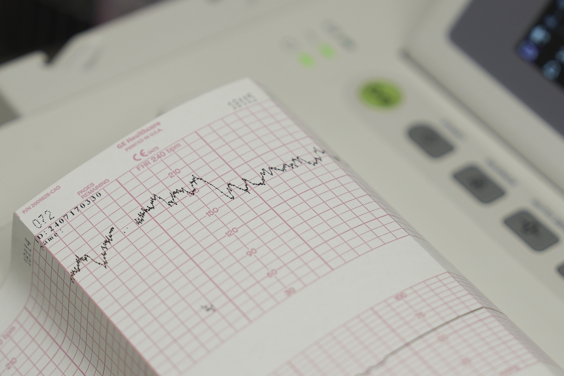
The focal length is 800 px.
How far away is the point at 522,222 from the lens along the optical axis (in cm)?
49

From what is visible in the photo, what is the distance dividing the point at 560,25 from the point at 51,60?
1.74ft

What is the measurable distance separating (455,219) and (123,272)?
0.70 feet

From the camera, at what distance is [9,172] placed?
0.47m

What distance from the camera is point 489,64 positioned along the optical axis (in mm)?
544

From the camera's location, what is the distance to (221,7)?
581mm

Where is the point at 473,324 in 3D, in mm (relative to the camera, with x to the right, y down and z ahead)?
(89, 64, 370)

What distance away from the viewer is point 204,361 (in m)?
0.35

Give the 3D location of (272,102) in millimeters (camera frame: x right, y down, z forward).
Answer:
(-5, -46, 438)

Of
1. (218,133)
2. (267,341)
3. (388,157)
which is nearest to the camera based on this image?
(267,341)

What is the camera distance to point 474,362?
1.16 feet

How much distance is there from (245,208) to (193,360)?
0.27 ft

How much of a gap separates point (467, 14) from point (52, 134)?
291 mm

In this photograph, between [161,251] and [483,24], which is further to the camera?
[483,24]

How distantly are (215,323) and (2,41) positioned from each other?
722 mm

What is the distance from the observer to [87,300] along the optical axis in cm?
37

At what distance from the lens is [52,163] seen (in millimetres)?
472

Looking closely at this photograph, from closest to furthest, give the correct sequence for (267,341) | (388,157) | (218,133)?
(267,341) → (218,133) → (388,157)

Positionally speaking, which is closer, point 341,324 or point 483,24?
point 341,324

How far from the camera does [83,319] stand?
1.26 ft

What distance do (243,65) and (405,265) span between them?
0.23 meters

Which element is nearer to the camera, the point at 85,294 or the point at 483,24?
the point at 85,294

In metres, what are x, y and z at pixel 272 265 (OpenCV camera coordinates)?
(0.00, 0.04, 0.37)
